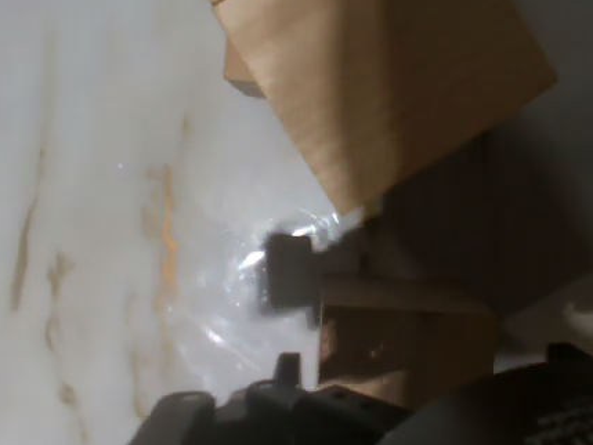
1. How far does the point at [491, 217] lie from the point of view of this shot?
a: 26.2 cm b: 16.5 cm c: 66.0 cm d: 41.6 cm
a
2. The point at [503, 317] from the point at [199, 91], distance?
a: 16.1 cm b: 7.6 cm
a
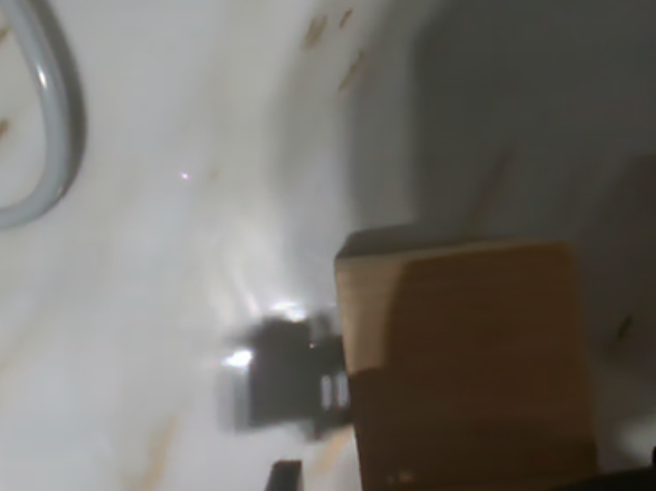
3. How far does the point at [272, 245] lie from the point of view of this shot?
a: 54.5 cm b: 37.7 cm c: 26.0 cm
c
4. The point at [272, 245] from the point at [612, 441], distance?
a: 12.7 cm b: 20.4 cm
a
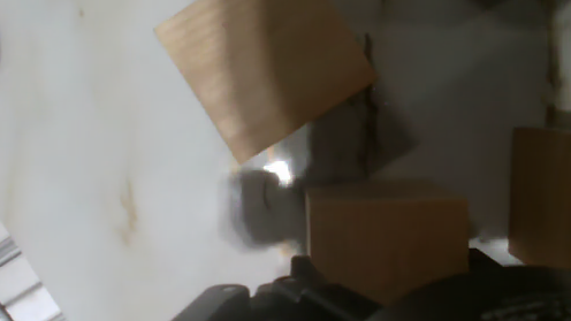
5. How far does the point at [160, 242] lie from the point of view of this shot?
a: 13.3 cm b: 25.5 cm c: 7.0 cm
b
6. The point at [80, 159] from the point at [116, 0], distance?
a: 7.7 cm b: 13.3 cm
a
